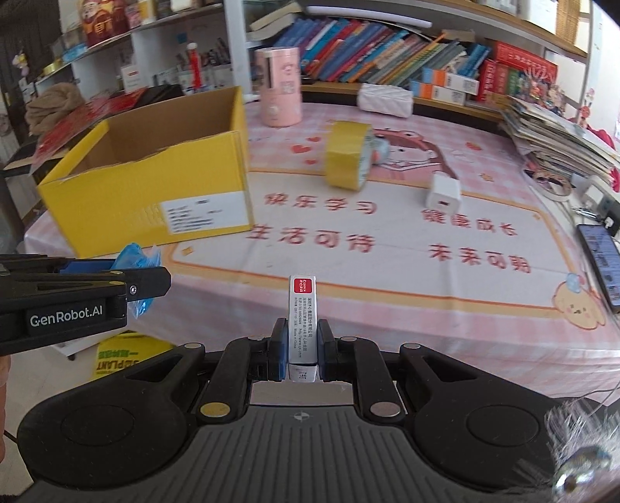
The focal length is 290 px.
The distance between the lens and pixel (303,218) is 0.332 m.
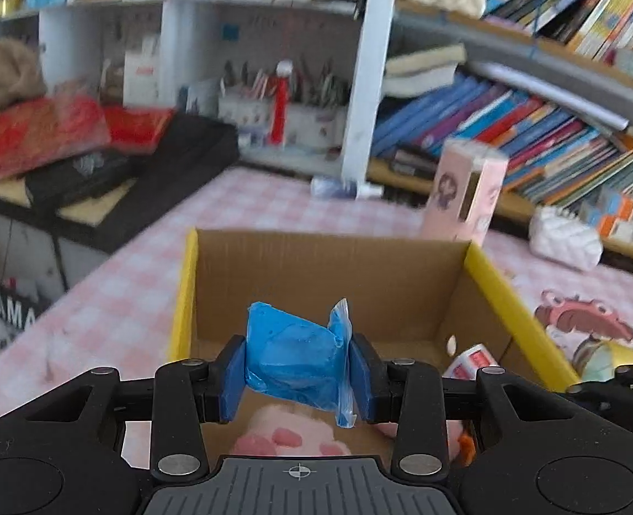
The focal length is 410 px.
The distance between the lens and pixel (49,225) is 0.497 m.
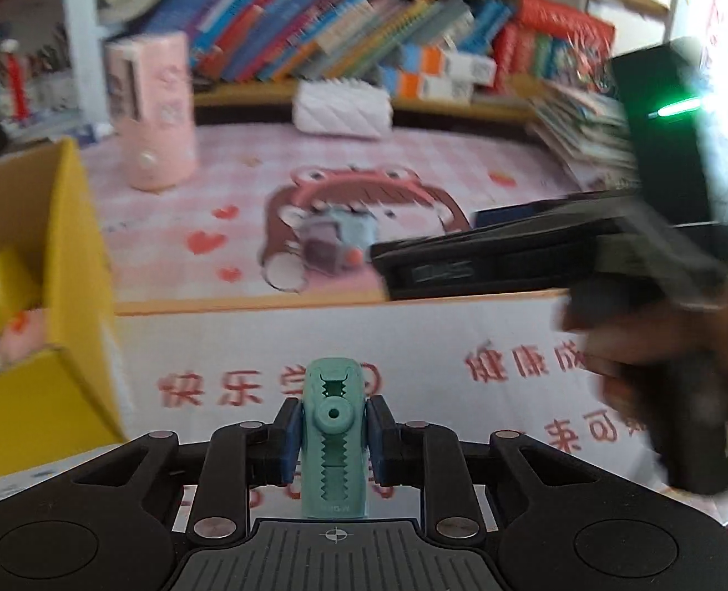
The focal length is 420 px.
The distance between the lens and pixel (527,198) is 0.465 m.
